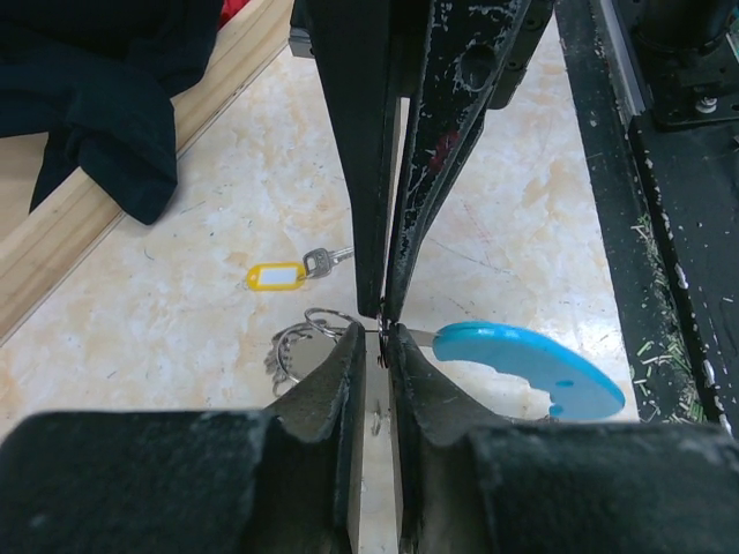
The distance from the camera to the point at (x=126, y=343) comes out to 347 mm.
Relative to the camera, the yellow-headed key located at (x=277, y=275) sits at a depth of 350 mm.
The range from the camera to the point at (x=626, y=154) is 361 mm.
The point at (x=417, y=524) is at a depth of 69 mm.
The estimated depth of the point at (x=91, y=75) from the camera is 351 mm.
